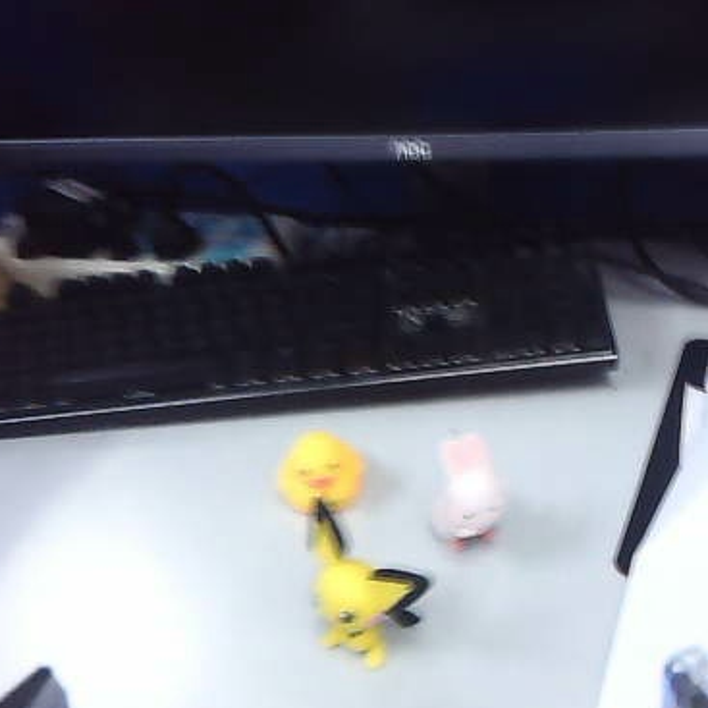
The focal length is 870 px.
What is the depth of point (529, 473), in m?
0.48
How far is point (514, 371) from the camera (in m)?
0.52
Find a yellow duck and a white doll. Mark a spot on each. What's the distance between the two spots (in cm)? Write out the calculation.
Yellow duck: at (321, 469), depth ≈ 45.5 cm
White doll: at (469, 490), depth ≈ 40.1 cm
Offset in the image plane ≈ 7.5 cm
Depth offset = 45.5 − 40.1 = 5.4 cm
Distance = √(offset in the image plane² + depth offset²) = √(7.5² + 5.4²) = 9.2 cm
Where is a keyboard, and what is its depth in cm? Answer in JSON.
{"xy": [276, 336], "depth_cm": 55.0}
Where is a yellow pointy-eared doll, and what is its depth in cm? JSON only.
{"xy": [354, 600], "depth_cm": 36.7}
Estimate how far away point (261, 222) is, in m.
0.70
